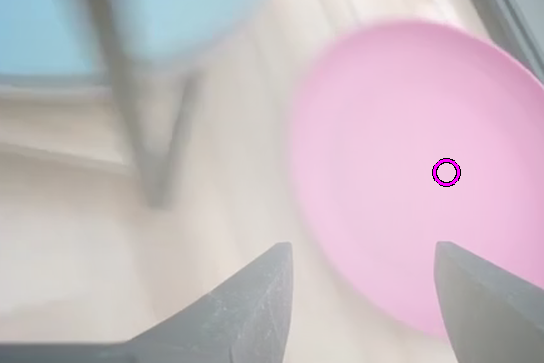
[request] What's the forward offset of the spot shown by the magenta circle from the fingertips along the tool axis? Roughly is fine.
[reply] To be level with the spot shown by the magenta circle, the gripper must still advance 15 cm.
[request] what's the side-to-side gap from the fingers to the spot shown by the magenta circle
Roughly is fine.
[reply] In the left-right direction, the spot shown by the magenta circle is displaced from the claw by 6 cm to the right.
